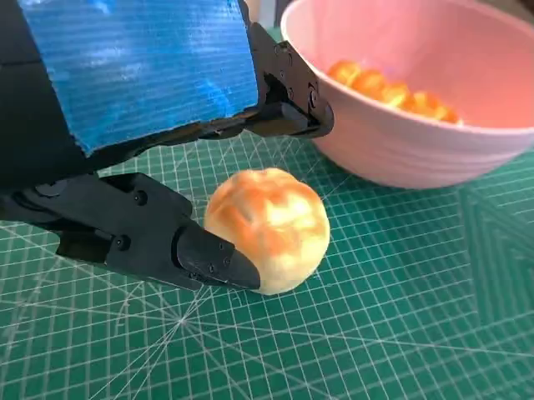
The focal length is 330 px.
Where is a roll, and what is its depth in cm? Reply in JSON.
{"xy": [267, 229], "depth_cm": 16.2}
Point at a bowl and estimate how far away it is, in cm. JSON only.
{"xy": [417, 159], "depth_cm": 18.0}
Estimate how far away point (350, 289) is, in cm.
20.1
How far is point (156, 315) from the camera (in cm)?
18.0
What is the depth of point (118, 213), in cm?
7.8
